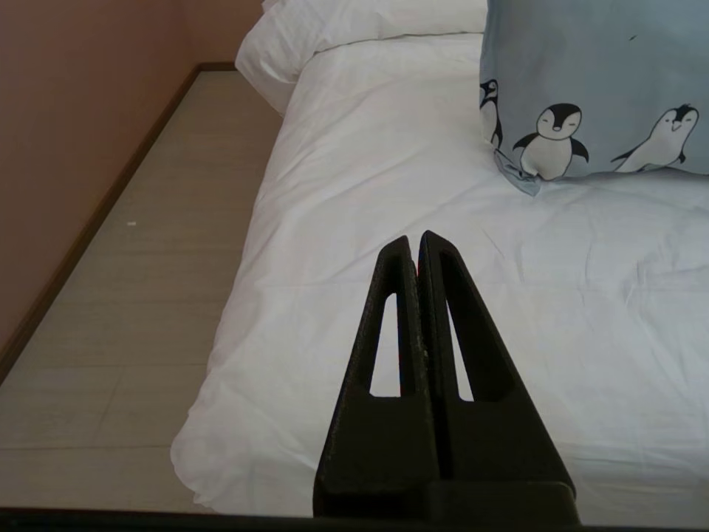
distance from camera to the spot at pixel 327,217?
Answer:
Roughly 22 inches.
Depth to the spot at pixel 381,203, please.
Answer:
Roughly 22 inches.
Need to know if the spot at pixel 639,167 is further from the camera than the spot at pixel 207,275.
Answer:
No.
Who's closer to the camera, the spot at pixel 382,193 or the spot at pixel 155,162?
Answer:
The spot at pixel 382,193.
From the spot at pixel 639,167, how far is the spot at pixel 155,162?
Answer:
Roughly 66 inches.
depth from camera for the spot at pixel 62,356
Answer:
Roughly 46 inches.
